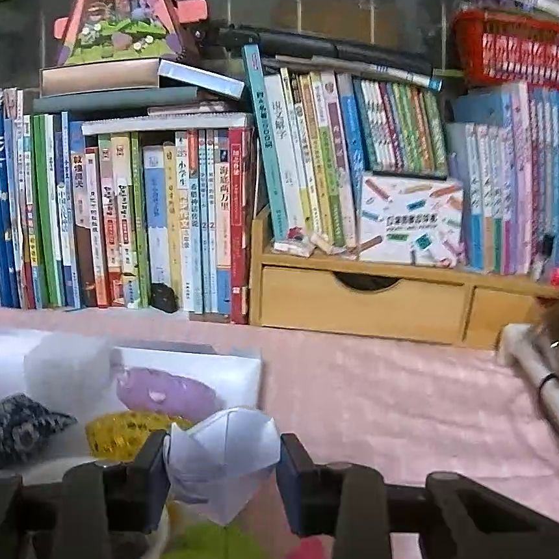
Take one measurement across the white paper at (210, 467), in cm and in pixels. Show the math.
Real size ≈ 3.2 cm
Edges: (189, 504), (246, 407)
Size in the image = sqrt((246 - 189)^2 + (504 - 407)^2) = 113 px
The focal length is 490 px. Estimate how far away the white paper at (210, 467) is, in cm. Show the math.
Distance = focal length * real size / size in the image = 490 * 3.2 / 113 = 13.9 cm
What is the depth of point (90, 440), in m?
0.348
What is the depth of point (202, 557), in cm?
21.2
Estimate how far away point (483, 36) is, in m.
0.435
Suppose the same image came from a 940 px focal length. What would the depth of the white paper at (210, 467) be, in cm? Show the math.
Distance = focal length * real size / size in the image = 940 * 3.2 / 113 = 26.6 cm
